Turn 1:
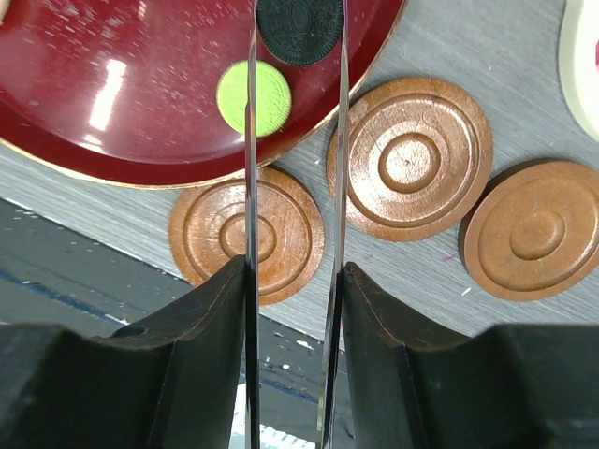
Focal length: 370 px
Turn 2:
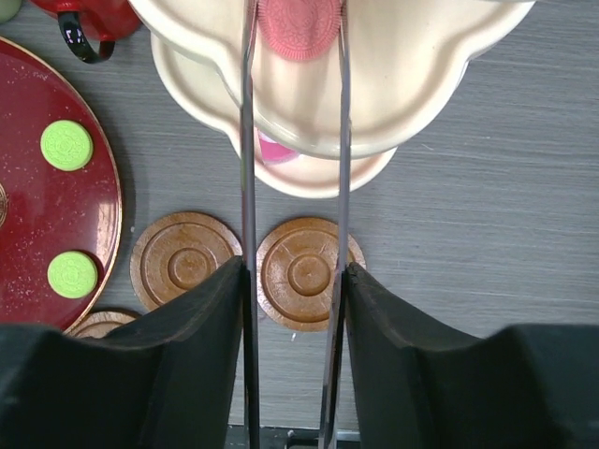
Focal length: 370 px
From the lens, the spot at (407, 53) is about 0.207 metres away.
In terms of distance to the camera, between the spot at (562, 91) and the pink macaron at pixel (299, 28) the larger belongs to the spot at (562, 91).
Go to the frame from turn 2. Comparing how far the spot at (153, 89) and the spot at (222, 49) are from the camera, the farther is the spot at (153, 89).
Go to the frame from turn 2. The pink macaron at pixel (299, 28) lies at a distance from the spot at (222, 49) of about 0.044 metres.
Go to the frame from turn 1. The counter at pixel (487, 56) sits 0.225 metres from the camera.
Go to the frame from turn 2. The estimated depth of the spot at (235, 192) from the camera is 0.346 metres.
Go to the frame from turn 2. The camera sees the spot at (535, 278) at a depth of 0.361 metres.
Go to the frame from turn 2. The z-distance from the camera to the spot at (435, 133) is 0.346 metres.
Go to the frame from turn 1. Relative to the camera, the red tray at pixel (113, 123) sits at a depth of 0.231 metres.
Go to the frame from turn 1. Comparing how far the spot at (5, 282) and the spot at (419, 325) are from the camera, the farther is the spot at (5, 282).
